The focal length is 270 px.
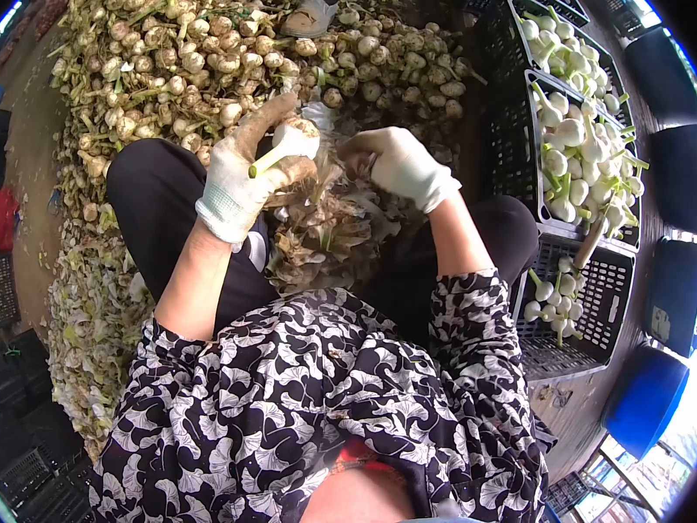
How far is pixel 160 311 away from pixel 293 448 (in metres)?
0.198

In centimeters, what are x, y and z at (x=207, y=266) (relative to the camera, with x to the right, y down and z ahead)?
(-13.6, 0.4, 23.6)

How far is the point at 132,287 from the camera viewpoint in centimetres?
54.7

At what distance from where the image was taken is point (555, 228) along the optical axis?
348 mm

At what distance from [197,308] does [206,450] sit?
0.156 meters

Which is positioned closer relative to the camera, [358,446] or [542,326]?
[358,446]

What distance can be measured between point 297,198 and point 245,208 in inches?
14.33

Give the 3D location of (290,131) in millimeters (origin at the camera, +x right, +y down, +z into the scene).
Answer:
(-48, -113, 209)

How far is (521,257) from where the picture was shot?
309 mm

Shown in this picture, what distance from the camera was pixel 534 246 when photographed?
30.9 centimetres

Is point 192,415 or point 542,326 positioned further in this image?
point 542,326

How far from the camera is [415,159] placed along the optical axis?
25.7cm

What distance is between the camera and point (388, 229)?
60.6cm

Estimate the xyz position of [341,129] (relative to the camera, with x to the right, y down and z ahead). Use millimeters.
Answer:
(-12, -318, 593)

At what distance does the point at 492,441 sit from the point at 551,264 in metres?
0.598

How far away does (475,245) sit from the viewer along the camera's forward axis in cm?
27.3

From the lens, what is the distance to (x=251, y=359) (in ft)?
0.675

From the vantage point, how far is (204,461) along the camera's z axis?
11.9cm

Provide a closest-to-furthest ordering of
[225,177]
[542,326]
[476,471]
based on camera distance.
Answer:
[476,471] → [225,177] → [542,326]

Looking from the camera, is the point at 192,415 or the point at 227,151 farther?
the point at 227,151

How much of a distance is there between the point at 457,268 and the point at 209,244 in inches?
9.94

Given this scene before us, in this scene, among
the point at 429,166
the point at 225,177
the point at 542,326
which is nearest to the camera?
the point at 225,177

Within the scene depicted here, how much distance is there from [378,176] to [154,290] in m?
0.320
